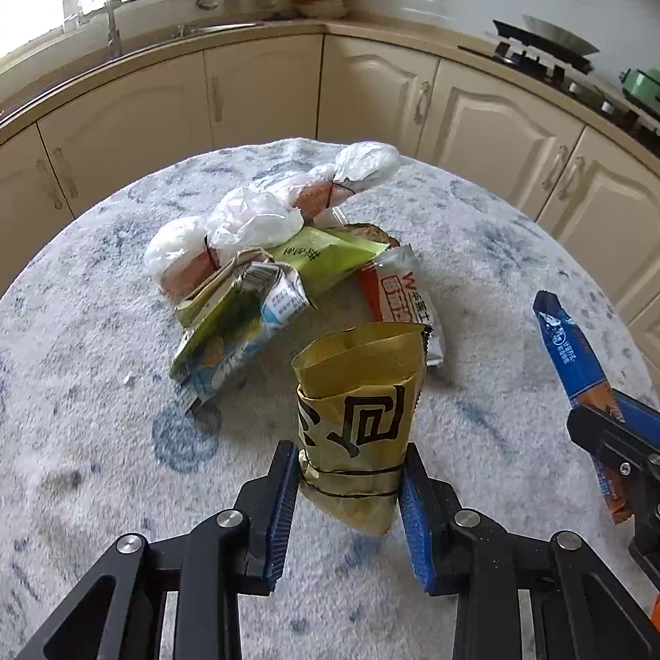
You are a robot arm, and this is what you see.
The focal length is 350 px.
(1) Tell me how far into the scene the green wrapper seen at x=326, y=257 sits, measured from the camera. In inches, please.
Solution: ~7.0 inches
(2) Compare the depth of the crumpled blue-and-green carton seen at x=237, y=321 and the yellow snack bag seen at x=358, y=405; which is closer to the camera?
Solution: The yellow snack bag
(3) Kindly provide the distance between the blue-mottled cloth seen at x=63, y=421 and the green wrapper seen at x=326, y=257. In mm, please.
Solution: ~178 millimetres
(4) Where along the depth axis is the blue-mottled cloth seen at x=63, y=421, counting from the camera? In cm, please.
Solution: ~15.0 centimetres
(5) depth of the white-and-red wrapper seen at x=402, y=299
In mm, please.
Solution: ~189 millimetres
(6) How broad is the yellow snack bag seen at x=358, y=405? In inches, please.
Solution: ~1.3 inches
